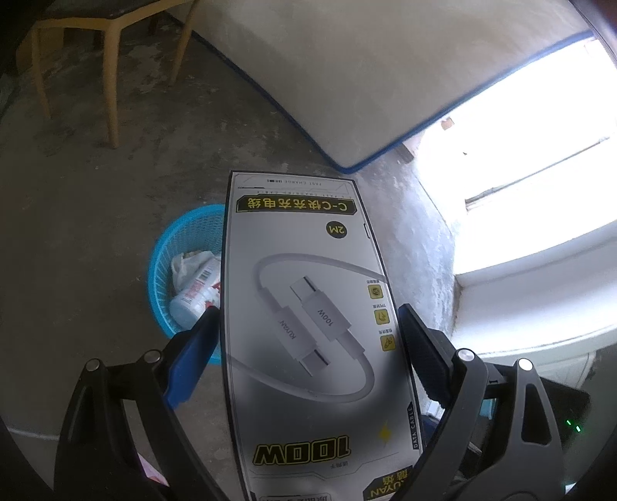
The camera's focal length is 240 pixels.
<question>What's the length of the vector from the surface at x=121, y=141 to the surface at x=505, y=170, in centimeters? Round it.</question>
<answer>My estimate is 280 centimeters.</answer>
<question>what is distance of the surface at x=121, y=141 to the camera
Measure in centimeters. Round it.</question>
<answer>Somewhere near 44 centimeters.</answer>
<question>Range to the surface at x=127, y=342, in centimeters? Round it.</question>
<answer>It's about 37 centimeters away.</answer>
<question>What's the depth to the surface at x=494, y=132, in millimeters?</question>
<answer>1968 millimeters from the camera.</answer>
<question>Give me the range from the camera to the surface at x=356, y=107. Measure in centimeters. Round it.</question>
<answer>Approximately 68 centimeters.</answer>
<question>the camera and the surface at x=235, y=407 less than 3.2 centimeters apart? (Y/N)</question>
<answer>N</answer>
